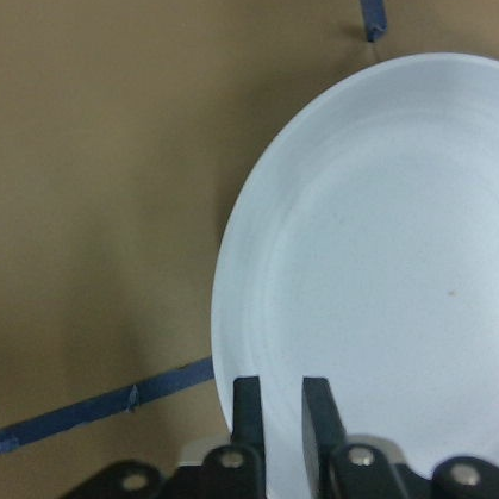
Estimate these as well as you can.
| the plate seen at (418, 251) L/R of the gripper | right |
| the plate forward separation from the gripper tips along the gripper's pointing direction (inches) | 3.4 |
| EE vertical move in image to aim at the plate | up |
